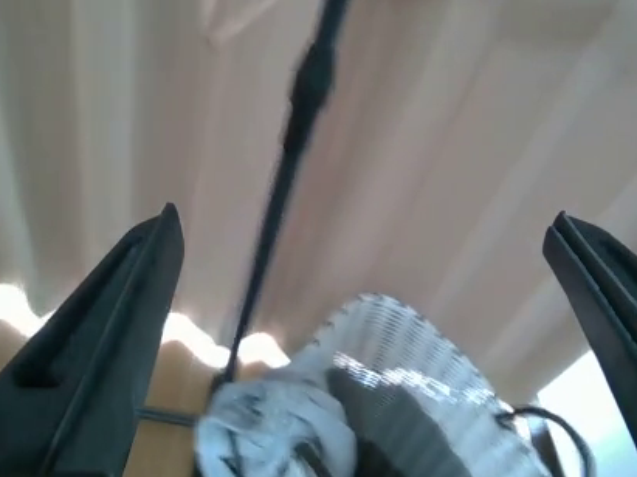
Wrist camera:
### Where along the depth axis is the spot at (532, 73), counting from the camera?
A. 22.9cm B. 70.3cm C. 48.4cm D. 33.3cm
B

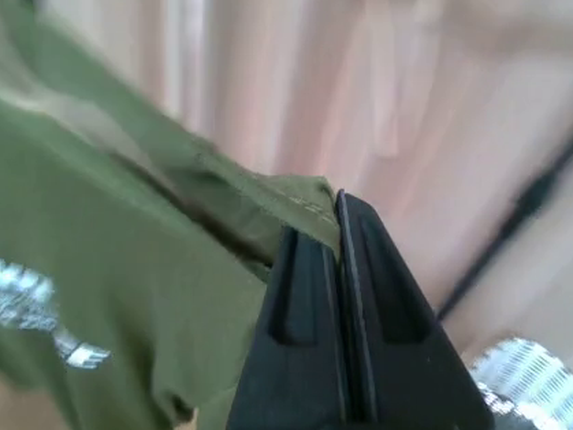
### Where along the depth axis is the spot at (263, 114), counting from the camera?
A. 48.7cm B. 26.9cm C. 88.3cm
C

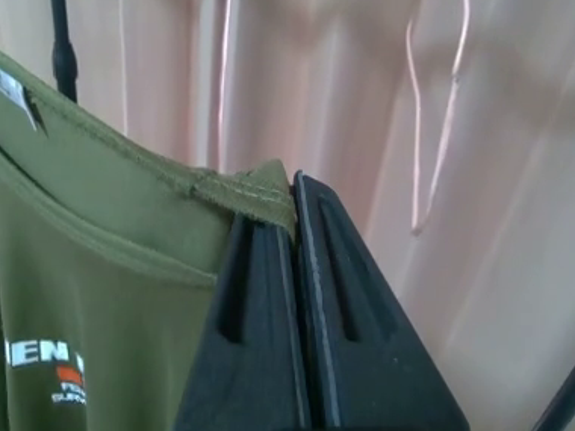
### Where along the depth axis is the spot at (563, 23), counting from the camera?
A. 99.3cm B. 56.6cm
B

